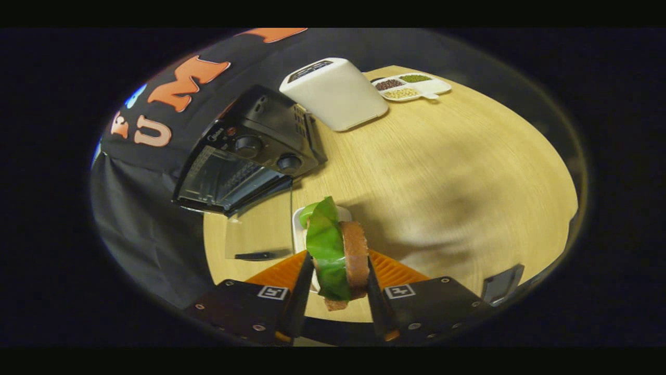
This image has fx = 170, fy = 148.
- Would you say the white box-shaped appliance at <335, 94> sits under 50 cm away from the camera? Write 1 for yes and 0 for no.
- 1
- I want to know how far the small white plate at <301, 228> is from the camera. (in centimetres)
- Approx. 22.0 cm.
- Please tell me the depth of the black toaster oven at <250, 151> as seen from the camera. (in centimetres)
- Approx. 18.3 cm.
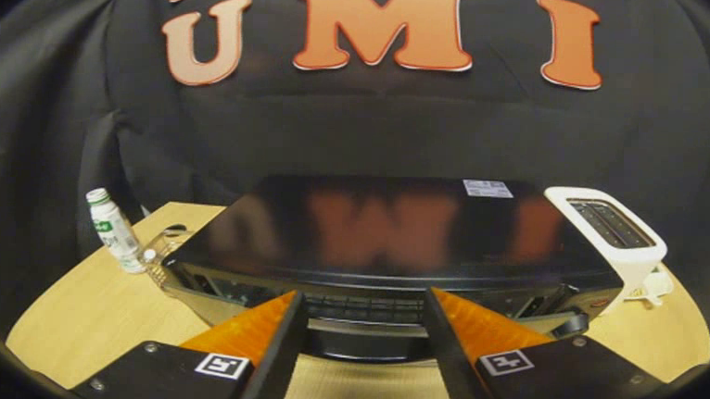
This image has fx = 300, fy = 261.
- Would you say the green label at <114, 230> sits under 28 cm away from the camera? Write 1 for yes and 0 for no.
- 0
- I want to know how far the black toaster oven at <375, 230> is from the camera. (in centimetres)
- Approx. 25.9 cm.
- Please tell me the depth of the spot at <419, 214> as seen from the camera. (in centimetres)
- Approx. 28.3 cm.
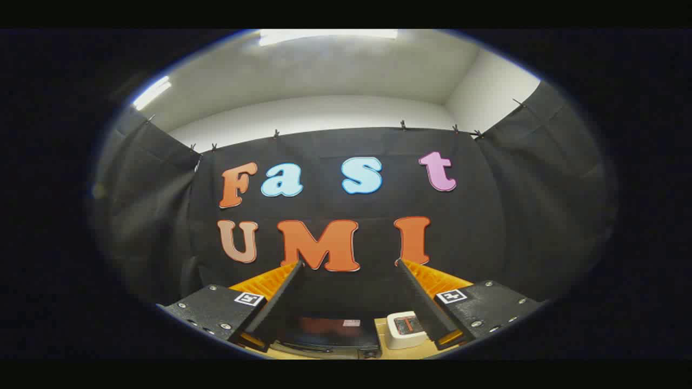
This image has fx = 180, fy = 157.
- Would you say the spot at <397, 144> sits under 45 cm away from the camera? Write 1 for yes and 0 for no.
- 0
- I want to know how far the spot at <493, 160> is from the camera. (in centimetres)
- Approx. 74.4 cm.
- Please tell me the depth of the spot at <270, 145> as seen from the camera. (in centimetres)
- Approx. 80.4 cm.
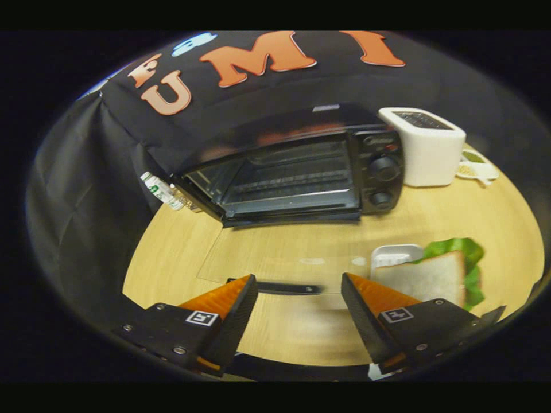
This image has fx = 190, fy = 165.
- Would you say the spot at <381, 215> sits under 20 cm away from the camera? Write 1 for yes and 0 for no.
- 0
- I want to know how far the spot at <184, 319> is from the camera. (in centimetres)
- Approx. 6.9 cm.
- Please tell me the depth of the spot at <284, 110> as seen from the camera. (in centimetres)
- Approx. 53.7 cm.
